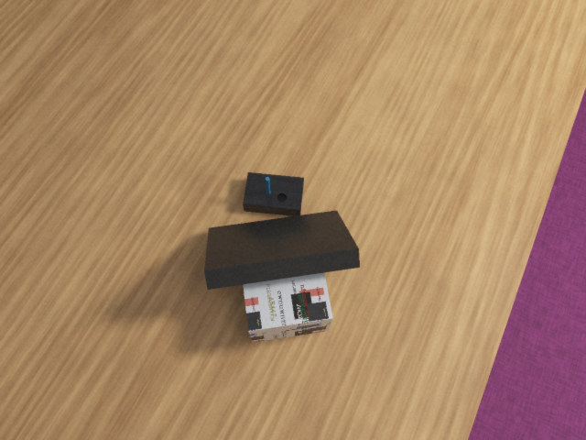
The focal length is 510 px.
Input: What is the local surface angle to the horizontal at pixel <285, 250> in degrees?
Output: 45
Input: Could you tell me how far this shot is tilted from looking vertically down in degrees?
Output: 23
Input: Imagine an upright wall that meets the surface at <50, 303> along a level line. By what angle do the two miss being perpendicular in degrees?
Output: 0
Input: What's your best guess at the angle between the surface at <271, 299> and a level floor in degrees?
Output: 0
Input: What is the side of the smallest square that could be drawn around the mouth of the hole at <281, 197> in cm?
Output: 1
